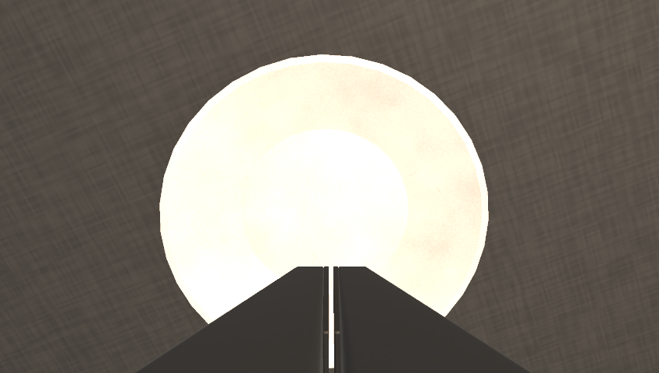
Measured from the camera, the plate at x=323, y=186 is 21.0 cm away.
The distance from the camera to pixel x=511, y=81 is 20.6 cm.
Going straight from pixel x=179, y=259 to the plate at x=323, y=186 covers 7.5 cm.
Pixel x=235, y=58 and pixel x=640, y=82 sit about 19.4 cm from each other.
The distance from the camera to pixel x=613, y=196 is 22.2 cm.
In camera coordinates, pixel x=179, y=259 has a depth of 19.8 cm.
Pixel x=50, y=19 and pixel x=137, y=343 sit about 16.5 cm from each other.
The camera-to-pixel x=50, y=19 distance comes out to 19.1 cm.
